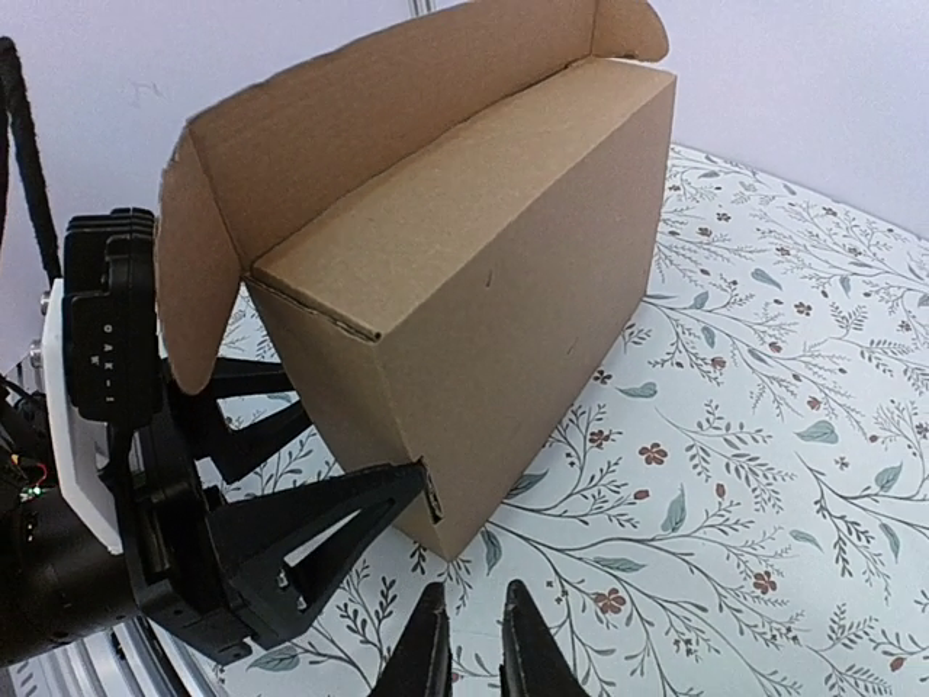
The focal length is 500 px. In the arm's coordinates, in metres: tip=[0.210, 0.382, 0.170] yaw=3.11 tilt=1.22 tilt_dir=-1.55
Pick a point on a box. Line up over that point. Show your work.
Box: pixel (479, 238)
Where the gripper would land: (522, 680)
Offset right in the picture ~ 0.008 m (measured in the arm's xy plane; from this camera angle, the point appears left of the landing spot)
Offset up in the picture ~ 0.094 m
Picture right, in the arm's axes = (cos(yaw), sin(yaw)) = (cos(3.11), sin(3.11)) = (-1.000, 0.032)
Picture up, in the arm's axes = (-sin(yaw), cos(yaw)) = (-0.032, -1.000)
Move = offset right * picture right + offset up * picture up = 0.008 * (-1.000, 0.032) + 0.094 * (-0.032, -1.000) = (-0.011, -0.094) m
New position = tip + move = (0.210, 0.382) + (-0.011, -0.094) = (0.199, 0.288) m
Distance to move = sqrt((-0.011)**2 + (-0.094)**2) = 0.095 m
Lined up to begin with (within 0.02 m)? 0.095 >= 0.02, so no
